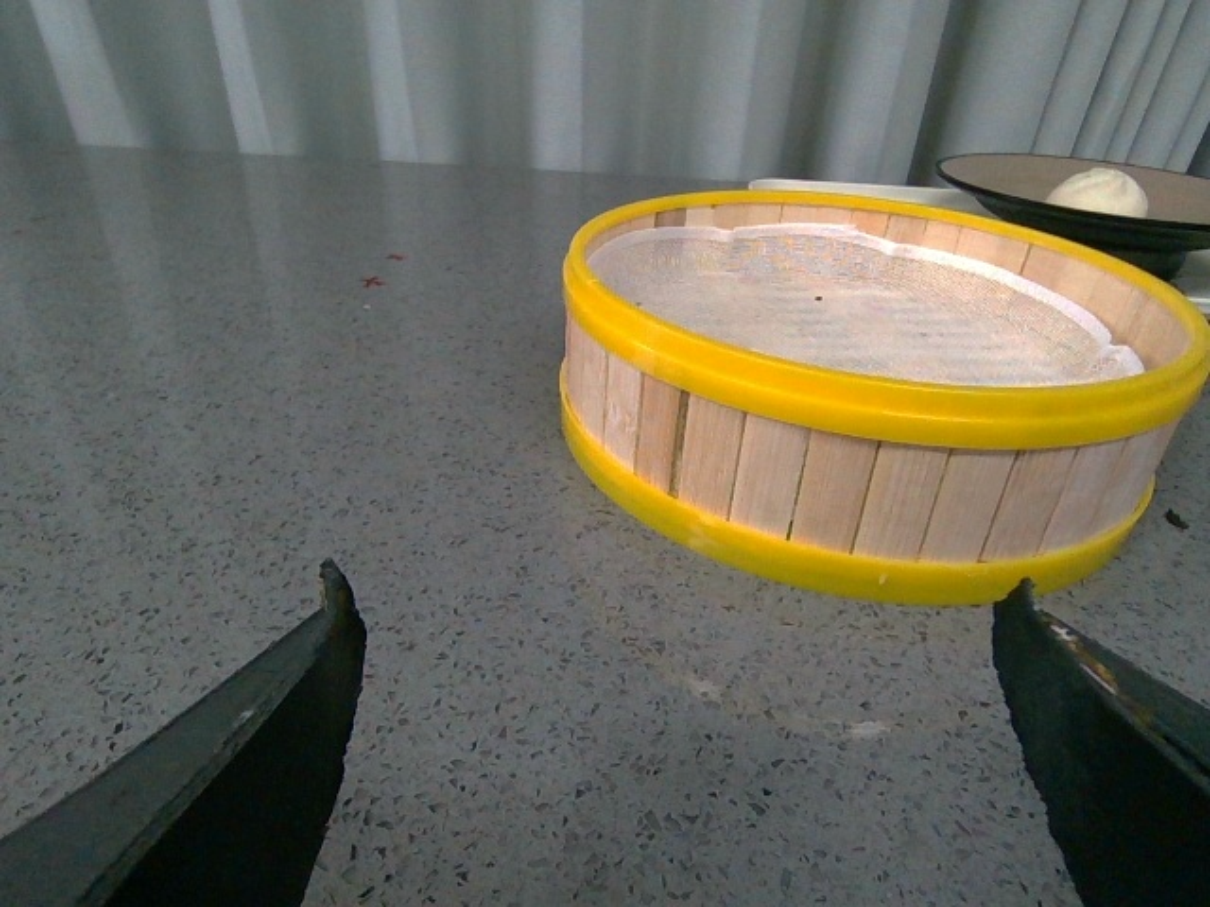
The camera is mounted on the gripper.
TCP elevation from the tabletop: 7.3 centimetres
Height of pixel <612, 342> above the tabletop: 5.7 centimetres
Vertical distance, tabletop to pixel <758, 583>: 0.0 centimetres
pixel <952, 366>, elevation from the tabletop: 3.0 centimetres
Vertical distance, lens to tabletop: 14.4 centimetres
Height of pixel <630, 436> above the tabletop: 2.9 centimetres
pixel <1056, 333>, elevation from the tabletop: 3.6 centimetres
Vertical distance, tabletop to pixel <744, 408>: 5.3 centimetres
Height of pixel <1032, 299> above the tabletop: 4.3 centimetres
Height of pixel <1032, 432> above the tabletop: 5.7 centimetres
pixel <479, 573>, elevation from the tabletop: 0.0 centimetres
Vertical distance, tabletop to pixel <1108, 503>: 2.8 centimetres
